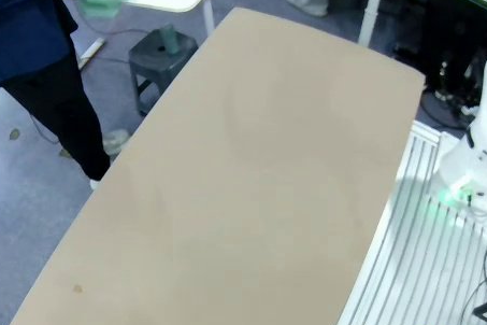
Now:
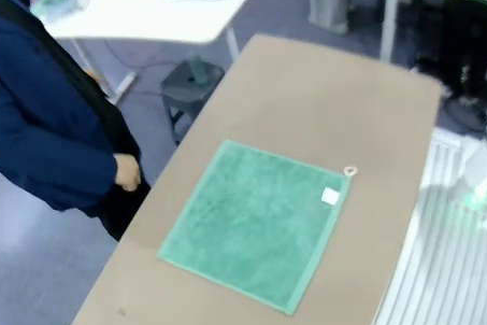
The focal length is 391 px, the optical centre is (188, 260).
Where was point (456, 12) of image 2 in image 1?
[440, 7]
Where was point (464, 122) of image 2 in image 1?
[438, 116]
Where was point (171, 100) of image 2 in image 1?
[139, 68]
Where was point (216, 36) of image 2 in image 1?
[194, 5]
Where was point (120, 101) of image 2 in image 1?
[86, 67]
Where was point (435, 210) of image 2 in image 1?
[408, 202]
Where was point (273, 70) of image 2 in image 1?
[252, 45]
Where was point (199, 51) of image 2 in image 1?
[172, 20]
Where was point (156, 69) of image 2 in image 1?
[125, 36]
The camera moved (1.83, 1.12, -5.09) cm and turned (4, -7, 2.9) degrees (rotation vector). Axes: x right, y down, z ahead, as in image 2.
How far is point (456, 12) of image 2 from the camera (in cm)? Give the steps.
In image 1: (440, 7)
Lens distortion: too large to triangulate
Depth by eye ≈ 128.7 cm
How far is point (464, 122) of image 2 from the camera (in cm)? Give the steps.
In image 1: (438, 116)
Lens distortion: too large to triangulate
Depth by eye ≈ 169.3 cm
